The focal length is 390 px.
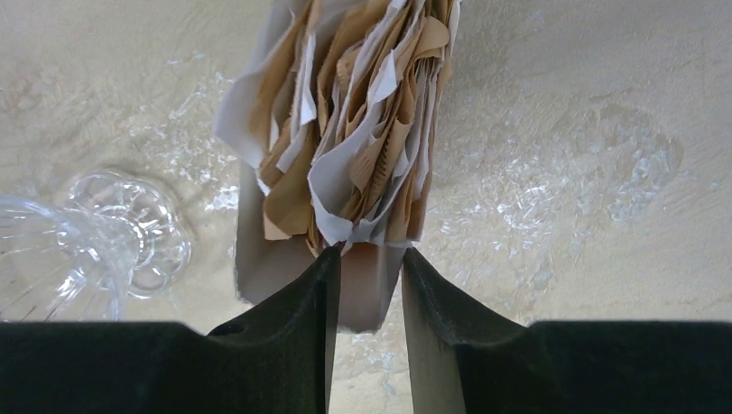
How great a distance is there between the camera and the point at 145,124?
26.7 centimetres

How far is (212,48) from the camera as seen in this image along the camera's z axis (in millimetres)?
247

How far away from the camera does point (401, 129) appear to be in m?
0.122

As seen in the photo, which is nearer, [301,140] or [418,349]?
[418,349]

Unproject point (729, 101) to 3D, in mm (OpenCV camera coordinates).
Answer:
(210, -61, 220)

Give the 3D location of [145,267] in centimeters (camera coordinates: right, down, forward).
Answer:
(-16.9, 4.6, 30.1)

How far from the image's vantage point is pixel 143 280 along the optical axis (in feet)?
0.999

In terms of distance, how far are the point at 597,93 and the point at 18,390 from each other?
268mm

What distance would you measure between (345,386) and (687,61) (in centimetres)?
31.6

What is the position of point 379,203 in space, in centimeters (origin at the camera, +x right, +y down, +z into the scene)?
(0.5, -0.1, 13.2)

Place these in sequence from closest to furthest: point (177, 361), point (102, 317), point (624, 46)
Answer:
point (177, 361) < point (624, 46) < point (102, 317)

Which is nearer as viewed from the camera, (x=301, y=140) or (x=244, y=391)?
(x=244, y=391)

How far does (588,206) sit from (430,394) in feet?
0.715

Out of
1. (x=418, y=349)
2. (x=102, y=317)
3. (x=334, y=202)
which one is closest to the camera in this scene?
(x=418, y=349)

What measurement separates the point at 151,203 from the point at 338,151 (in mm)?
221

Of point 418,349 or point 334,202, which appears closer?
point 418,349

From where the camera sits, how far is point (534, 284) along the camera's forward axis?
0.877 feet

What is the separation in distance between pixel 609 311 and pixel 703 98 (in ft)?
0.477

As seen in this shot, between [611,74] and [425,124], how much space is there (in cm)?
16.1

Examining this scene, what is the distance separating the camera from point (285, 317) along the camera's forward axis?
81 mm

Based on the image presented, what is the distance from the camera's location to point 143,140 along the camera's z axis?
27.0cm

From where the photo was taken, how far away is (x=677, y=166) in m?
0.233

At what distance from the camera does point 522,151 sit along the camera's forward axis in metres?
0.242
